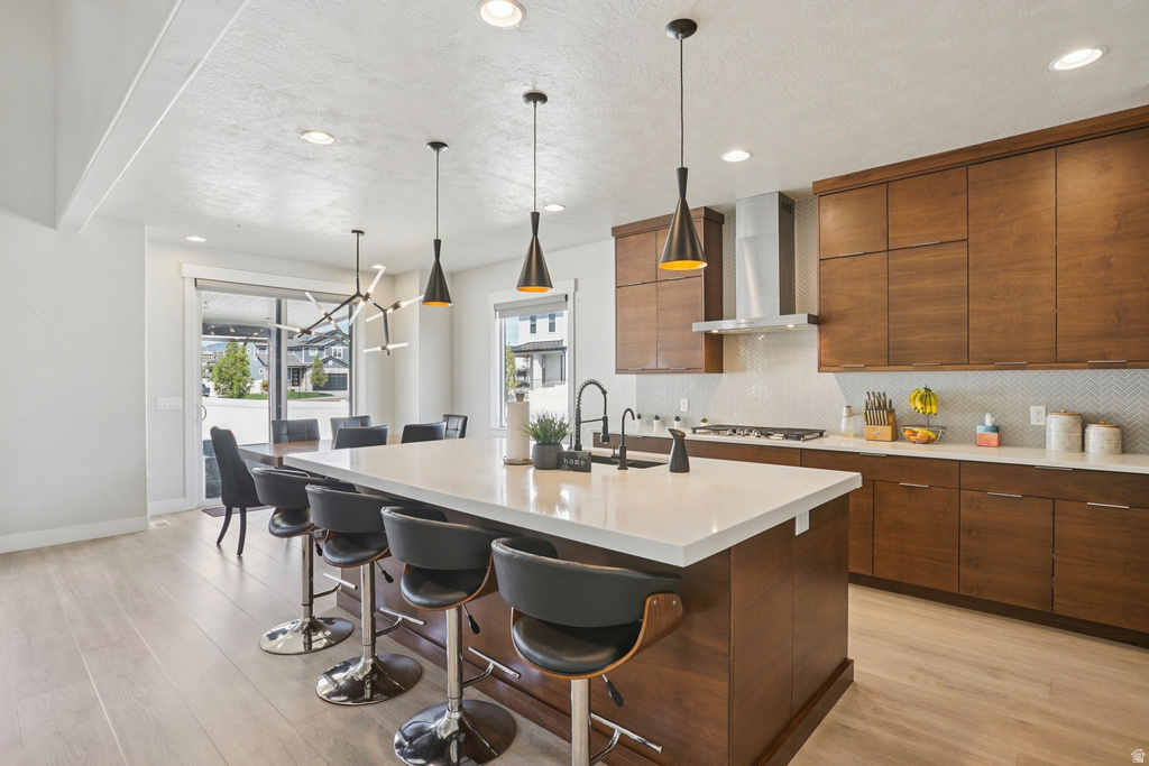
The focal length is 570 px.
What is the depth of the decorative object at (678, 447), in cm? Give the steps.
Endpoints: (678, 429), (678, 473)
Actual span ≈ 20.6 cm
Span in pixels = 473 - 429 = 44 px
Depth = focal length * actual span / span in pixels = 570 * 20.6 / 44 = 266.9 cm
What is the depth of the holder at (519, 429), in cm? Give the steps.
Endpoints: (519, 401), (517, 465)
Actual span ≈ 33.0 cm
Span in pixels = sqrt((519 - 517)^2 + (465 - 401)^2) = 64 px
Depth = focal length * actual span / span in pixels = 570 * 33.0 / 64 = 293.9 cm
